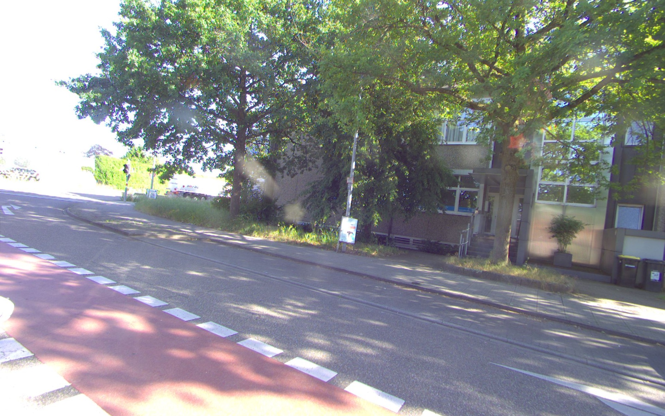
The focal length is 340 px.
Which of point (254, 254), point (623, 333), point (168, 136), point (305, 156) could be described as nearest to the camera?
point (623, 333)

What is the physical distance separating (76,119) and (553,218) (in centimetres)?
2013

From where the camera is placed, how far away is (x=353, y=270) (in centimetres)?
919

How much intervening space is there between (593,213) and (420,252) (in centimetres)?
785

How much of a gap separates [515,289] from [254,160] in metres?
17.2

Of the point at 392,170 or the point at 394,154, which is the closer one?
the point at 392,170

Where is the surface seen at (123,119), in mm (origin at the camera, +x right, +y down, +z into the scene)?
(-8876, -3976, 14431)

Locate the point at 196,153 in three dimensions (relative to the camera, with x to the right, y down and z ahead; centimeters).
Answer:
(-774, -345, 1922)

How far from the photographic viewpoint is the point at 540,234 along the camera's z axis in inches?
653

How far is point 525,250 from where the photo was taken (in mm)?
14132

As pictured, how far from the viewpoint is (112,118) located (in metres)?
14.4

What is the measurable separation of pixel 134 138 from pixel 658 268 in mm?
22570

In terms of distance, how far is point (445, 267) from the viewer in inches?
420

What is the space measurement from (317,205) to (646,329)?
1110cm

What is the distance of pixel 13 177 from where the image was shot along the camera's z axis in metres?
36.5

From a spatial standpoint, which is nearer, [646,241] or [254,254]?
[254,254]

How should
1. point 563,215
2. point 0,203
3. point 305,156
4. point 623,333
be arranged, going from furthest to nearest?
point 305,156 → point 0,203 → point 563,215 → point 623,333

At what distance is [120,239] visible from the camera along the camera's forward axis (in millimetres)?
10680

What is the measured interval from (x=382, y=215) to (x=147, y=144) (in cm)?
1255

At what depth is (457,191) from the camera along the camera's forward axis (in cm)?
1899

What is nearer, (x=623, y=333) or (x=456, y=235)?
(x=623, y=333)

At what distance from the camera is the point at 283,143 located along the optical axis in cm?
2303

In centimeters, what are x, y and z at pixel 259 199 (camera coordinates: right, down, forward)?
(-390, -89, 1792)
